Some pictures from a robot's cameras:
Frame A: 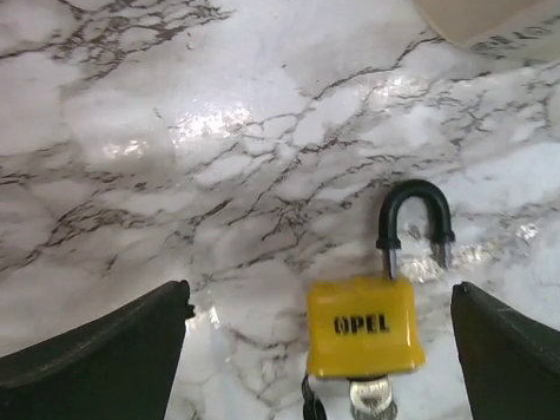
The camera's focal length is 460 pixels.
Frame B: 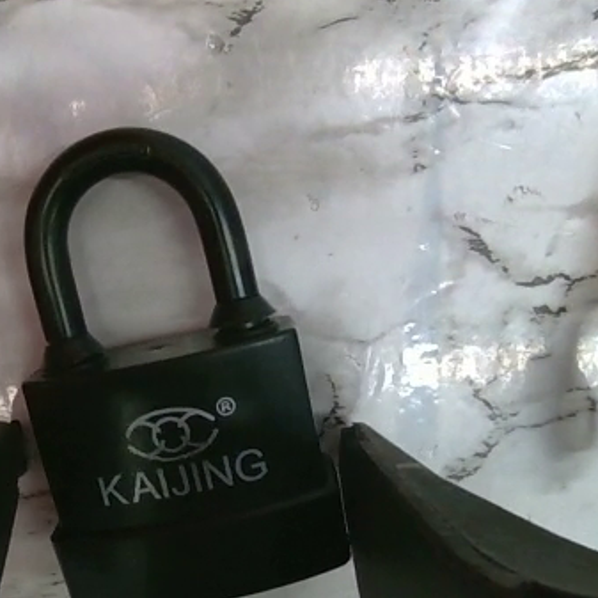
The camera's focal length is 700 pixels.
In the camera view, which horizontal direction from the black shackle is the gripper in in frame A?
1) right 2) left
2) left

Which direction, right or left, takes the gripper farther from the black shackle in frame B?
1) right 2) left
1) right

